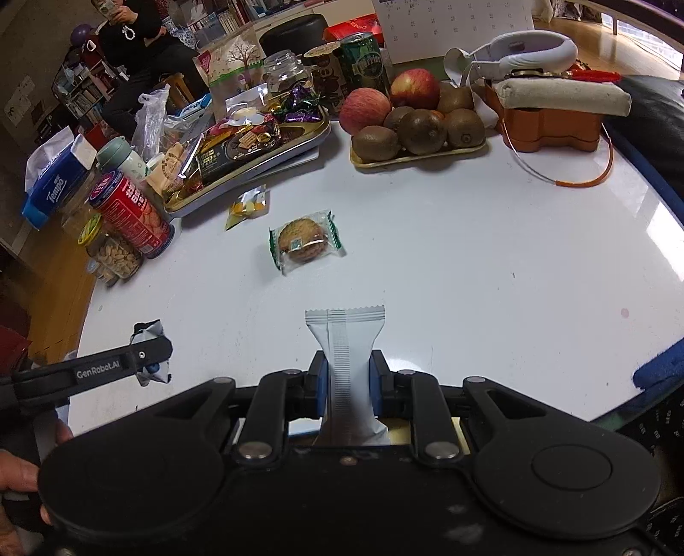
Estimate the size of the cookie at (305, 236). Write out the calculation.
True size ≈ 5.0 cm
Edges: (292, 259), (314, 222)
Size in pixels = √((314 − 292)² + (259 − 222)²) = 43 px
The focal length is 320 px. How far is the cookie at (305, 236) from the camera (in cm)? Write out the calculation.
Depth = focal length × true size ÷ size in pixels = 320 × 5.0 ÷ 43 = 37.2 cm
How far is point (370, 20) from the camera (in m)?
0.544
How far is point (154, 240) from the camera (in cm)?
45.5
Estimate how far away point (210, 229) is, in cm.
45.8
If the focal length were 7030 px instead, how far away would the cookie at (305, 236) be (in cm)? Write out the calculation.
Depth = focal length × true size ÷ size in pixels = 7030 × 5.0 ÷ 43 = 817.4 cm
